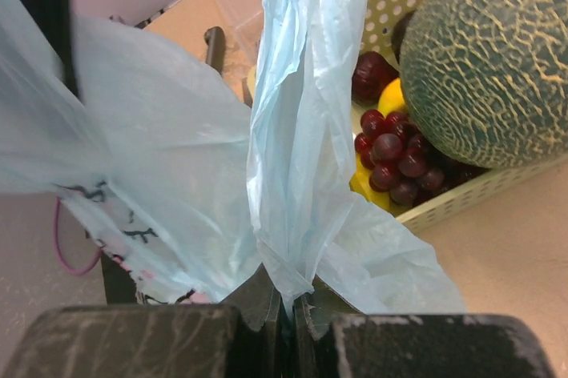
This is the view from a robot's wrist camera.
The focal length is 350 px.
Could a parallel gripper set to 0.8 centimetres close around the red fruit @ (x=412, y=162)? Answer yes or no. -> no
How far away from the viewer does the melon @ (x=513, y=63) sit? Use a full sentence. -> In camera coordinates, the melon @ (x=513, y=63) has a depth of 15 centimetres.
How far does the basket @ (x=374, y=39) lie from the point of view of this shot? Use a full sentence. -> Seen from the camera, the basket @ (x=374, y=39) lies at a depth of 36 centimetres.
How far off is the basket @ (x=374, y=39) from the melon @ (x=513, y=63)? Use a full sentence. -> The actual distance between the melon @ (x=513, y=63) and the basket @ (x=374, y=39) is close to 24 centimetres.
